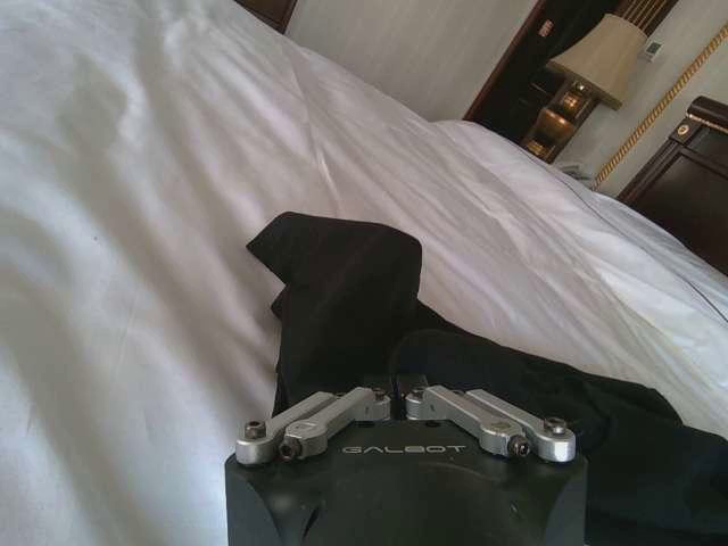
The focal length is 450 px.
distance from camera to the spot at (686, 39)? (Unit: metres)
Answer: 2.087 m.
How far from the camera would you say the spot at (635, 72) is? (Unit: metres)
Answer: That's 2.271 m.
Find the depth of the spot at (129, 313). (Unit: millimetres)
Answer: 223 mm, roughly.
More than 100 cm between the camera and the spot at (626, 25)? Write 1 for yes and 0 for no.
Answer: 1
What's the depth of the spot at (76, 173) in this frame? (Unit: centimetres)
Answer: Close to 28.6 cm.
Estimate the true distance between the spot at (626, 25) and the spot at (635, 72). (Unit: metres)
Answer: Close to 0.290 m.
